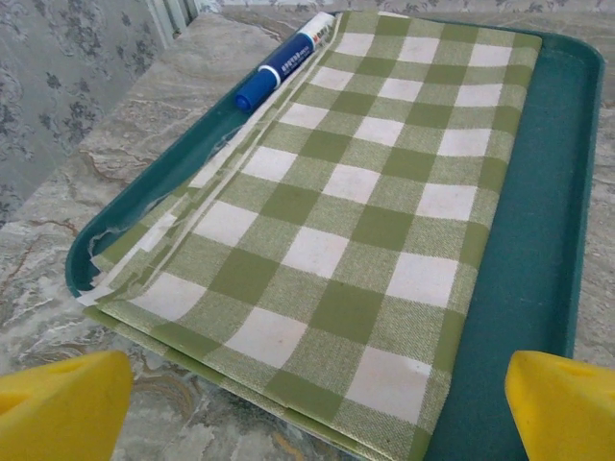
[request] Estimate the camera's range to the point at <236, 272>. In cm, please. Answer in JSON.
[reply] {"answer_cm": 17.5}
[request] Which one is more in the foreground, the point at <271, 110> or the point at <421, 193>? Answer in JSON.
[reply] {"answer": "point at <421, 193>"}
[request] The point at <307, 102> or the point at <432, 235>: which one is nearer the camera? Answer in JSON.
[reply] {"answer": "point at <432, 235>"}
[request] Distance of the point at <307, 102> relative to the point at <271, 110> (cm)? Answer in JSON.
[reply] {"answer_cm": 2.6}
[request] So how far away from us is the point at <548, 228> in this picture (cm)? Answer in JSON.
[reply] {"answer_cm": 17.5}
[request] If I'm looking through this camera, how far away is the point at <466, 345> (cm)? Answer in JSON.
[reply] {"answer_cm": 14.7}
